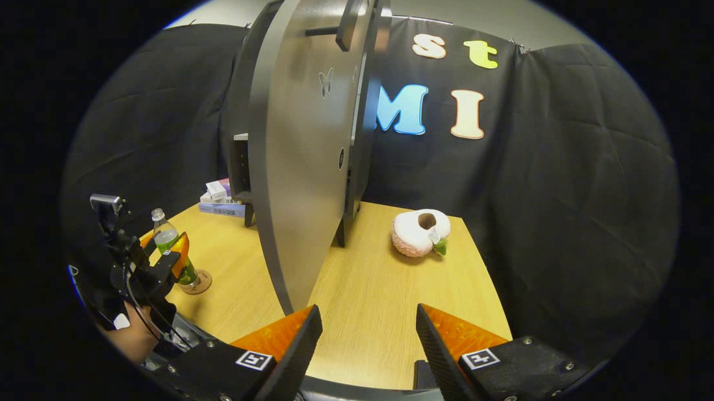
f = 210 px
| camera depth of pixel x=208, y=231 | 55.4 centimetres |
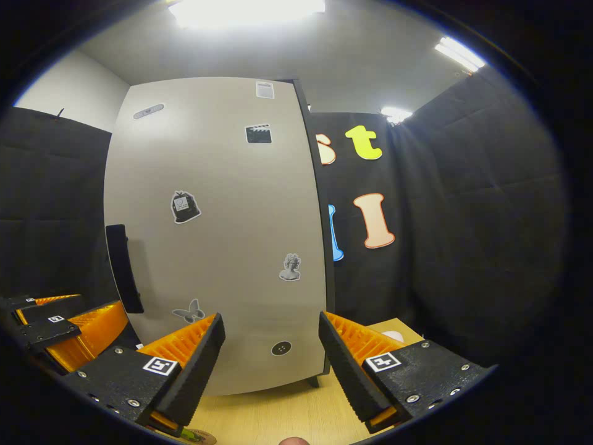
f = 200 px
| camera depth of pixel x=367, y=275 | 84.3 centimetres |
